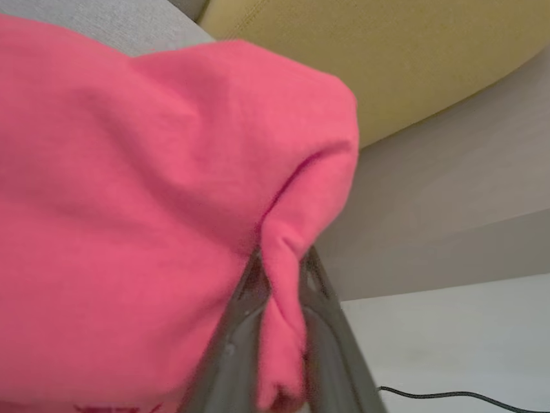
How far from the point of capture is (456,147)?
437 millimetres

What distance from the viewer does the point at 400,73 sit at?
1.297 ft

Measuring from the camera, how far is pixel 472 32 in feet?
1.137

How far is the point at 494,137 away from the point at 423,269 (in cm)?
20.2

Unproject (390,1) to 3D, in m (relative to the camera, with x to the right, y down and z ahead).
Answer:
(0.118, -0.209, 0.332)

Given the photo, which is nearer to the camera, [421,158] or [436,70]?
[436,70]

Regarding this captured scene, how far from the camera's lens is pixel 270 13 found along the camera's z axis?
37.0 centimetres

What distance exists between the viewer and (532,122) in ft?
1.229

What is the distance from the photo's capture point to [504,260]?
1.313 feet

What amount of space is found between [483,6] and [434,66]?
7.2cm

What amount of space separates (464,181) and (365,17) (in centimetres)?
23.4

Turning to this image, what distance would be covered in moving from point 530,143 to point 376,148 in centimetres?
22.0

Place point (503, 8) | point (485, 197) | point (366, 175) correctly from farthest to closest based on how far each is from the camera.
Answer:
1. point (366, 175)
2. point (485, 197)
3. point (503, 8)

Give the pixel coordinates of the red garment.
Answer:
[60, 181]

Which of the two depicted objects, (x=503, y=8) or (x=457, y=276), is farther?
(x=457, y=276)

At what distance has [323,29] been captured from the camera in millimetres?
364

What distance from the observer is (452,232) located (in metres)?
0.397

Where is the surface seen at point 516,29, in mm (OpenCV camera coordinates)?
(261, -192, 342)
